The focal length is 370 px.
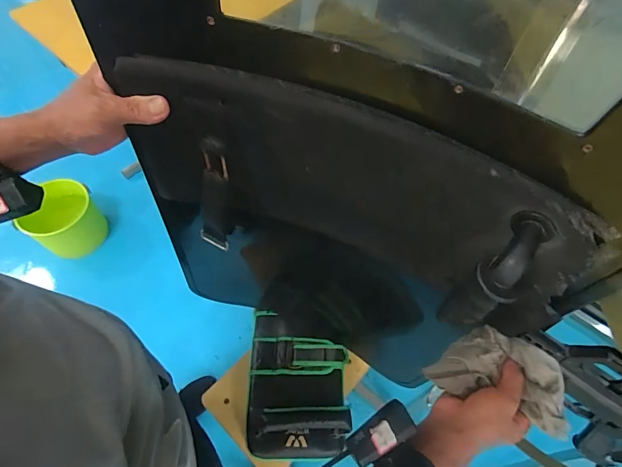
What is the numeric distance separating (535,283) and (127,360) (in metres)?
0.404

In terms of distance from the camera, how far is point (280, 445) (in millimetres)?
706

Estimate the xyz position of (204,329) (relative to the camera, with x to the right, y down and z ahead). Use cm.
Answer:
(-37.6, 33.7, 130.4)

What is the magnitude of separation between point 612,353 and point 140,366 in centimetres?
62.7

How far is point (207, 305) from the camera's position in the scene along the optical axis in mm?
1333

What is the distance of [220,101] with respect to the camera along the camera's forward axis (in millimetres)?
342

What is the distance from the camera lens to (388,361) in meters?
0.756

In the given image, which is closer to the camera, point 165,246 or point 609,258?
point 609,258

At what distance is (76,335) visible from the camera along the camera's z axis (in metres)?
0.341

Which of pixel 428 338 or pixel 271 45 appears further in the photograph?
pixel 428 338

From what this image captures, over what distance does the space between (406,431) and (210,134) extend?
35.5 cm

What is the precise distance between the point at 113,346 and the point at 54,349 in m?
0.066

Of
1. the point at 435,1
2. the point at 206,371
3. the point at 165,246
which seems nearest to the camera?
the point at 435,1

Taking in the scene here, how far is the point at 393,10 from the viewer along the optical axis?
26.8 centimetres

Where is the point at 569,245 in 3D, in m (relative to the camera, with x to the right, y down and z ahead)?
(0.218, 0.010, 0.312)

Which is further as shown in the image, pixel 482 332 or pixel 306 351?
pixel 306 351

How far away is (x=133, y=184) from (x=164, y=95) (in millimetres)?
1446

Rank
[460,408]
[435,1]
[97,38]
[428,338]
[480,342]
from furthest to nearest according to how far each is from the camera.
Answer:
1. [428,338]
2. [480,342]
3. [460,408]
4. [97,38]
5. [435,1]

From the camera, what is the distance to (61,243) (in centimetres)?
137.8

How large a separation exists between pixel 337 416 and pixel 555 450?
0.464m

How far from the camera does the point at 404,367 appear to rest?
739mm

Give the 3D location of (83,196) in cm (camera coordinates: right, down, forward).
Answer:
(-92.0, -14.8, 150.0)

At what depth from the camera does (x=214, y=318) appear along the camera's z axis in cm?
132.5
